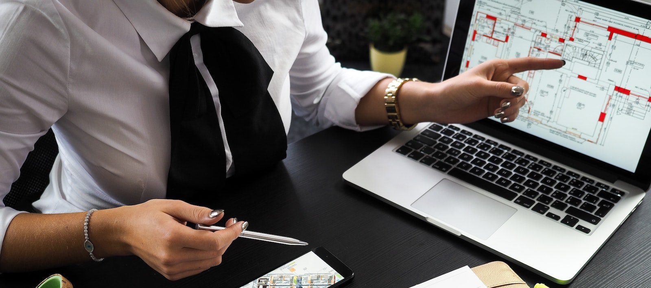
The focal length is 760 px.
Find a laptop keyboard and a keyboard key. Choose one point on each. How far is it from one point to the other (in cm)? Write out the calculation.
Laptop keyboard: at (514, 176), depth: about 86.9 cm
Keyboard key: at (483, 184), depth: about 86.2 cm
Difference in the image plane: about 3.8 cm
Depth difference = 86.9 - 86.2 = 0.7 cm
Straight-line distance = sqrt(difference in the image plane^2 + depth difference^2) = sqrt(3.8^2 + 0.7^2) = 3.9 cm
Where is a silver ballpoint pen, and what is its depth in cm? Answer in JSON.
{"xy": [256, 236], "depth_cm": 75.5}
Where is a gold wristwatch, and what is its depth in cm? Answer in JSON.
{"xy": [394, 103], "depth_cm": 94.7}
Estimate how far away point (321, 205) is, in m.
0.848
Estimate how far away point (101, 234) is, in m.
0.743
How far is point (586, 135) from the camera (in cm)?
86.0
